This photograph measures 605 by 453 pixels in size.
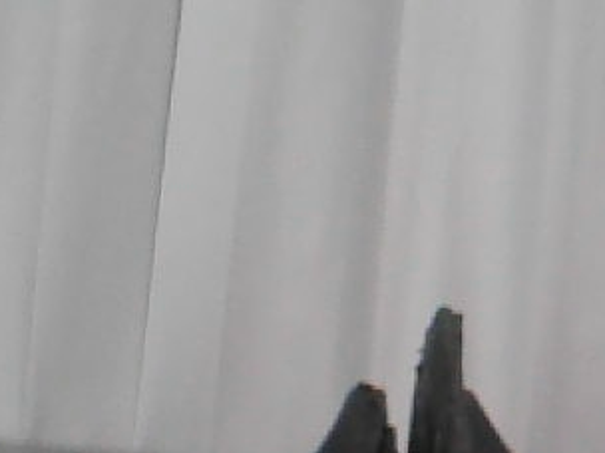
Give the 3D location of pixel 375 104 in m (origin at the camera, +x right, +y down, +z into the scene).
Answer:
(0.056, -0.095, 0.758)

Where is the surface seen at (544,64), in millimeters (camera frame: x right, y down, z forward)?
(183, -123, 726)

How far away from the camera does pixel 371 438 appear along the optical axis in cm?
10.9

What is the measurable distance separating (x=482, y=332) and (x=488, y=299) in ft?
0.091

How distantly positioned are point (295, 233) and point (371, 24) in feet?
0.564

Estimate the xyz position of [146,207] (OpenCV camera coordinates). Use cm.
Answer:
(-12.1, -1.5, 78.4)

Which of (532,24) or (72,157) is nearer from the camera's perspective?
(532,24)

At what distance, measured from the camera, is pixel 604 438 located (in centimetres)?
75.6

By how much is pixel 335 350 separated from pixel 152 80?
25.4 cm

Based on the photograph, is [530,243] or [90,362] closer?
[530,243]

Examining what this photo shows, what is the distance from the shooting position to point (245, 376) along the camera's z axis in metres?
0.785

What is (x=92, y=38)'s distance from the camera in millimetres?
772

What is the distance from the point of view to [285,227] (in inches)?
30.27

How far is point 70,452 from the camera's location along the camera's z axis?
2.607 ft

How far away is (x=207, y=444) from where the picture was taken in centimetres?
79.6

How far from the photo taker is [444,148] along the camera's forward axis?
75.4cm

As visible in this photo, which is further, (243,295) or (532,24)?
(243,295)

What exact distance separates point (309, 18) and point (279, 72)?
4.7cm

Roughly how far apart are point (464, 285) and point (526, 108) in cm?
14.6

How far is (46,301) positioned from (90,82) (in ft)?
0.573

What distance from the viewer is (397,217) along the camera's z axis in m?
0.762
